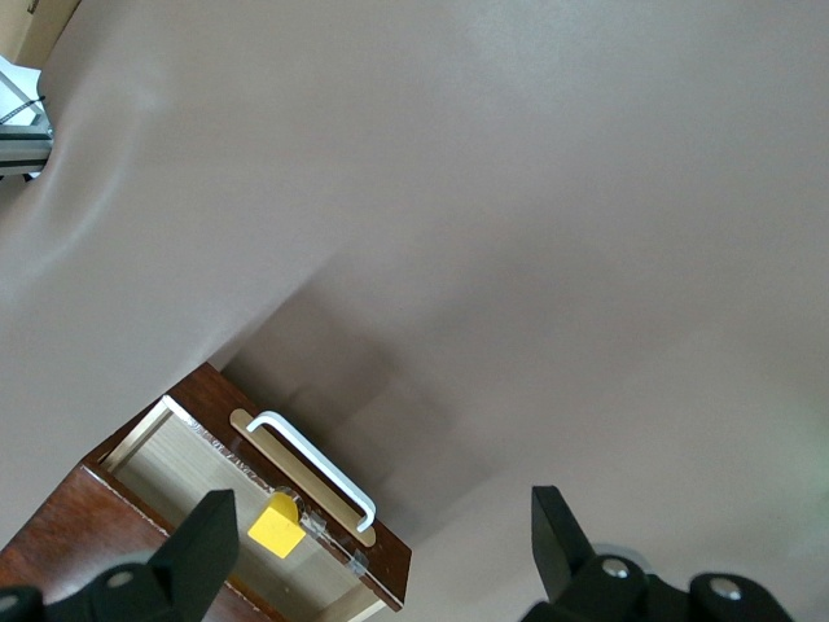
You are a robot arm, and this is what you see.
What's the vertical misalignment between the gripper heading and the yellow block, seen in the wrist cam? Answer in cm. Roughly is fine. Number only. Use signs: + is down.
+21
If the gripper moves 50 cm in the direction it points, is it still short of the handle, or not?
no
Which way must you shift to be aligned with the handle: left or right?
left
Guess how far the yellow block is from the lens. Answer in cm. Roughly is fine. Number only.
52
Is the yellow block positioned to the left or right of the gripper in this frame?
left
